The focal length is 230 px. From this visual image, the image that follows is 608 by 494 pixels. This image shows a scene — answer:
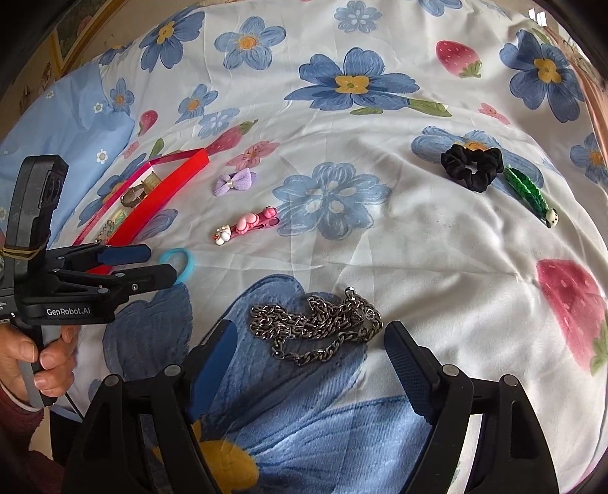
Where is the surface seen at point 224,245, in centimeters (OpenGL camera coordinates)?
(-7.0, 1.2, -18.8)

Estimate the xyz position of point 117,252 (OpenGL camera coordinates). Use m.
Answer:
(-0.187, 0.008, -0.173)

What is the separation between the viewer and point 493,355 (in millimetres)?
91

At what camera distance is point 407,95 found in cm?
34.1

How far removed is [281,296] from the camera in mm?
147

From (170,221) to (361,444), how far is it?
0.918ft

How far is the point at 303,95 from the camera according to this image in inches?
16.43

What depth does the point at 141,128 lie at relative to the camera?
1.878ft

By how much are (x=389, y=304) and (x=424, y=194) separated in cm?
11.3

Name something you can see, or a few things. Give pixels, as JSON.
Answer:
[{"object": "metal chain", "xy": [315, 323]}]

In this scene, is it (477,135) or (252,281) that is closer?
(252,281)

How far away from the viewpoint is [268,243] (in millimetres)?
182

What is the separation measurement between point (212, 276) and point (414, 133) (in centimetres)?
30.3

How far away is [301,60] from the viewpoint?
0.406m

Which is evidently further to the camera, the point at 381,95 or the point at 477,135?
the point at 381,95

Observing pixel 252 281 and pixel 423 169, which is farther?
pixel 423 169

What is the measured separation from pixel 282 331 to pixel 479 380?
10.5 cm

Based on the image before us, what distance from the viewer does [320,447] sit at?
8.4 centimetres
